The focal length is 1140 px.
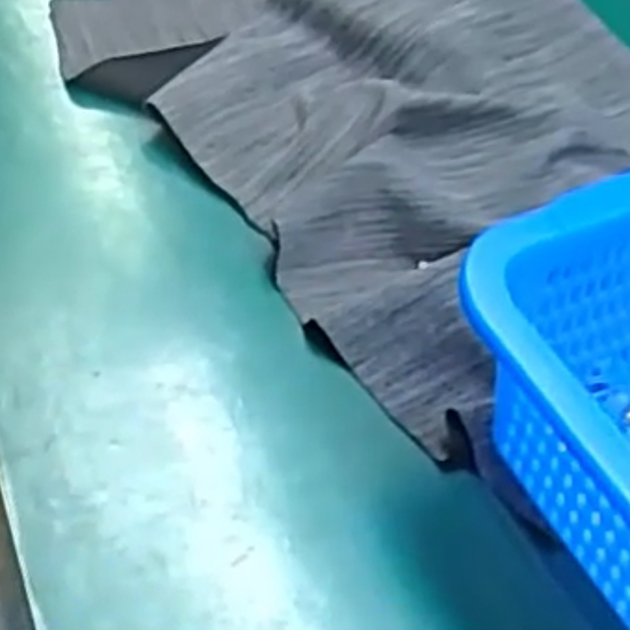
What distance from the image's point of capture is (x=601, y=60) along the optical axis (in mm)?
587

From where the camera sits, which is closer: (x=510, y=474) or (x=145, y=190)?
(x=510, y=474)

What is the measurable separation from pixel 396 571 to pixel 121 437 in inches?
4.42

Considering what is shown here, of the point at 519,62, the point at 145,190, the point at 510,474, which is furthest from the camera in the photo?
the point at 519,62

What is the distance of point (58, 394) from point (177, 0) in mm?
255

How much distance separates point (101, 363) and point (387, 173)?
0.494 ft

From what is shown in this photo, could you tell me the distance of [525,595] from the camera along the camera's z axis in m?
0.424

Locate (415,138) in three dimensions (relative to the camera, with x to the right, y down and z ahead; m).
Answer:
(0.046, -0.082, 0.531)

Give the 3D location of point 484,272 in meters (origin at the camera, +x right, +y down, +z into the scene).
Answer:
(0.055, -0.015, 0.387)

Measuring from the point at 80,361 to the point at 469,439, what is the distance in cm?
15.4

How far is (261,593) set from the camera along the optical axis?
0.406m

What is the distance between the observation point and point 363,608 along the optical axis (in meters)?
0.412

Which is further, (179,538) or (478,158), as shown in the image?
(478,158)

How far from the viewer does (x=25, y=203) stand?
490 mm

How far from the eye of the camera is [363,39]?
1.880 feet

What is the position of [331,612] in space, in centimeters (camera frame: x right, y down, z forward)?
(0.5, 10.4, 40.7)

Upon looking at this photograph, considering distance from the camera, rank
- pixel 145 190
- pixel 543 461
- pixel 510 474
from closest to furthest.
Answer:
pixel 543 461, pixel 510 474, pixel 145 190

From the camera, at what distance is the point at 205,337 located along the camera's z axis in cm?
46.5

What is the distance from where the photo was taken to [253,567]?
41.1cm

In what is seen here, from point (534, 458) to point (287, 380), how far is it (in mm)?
102

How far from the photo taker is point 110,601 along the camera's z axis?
39.0 cm

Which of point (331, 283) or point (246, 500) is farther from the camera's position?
point (331, 283)

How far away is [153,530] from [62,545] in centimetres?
3.3
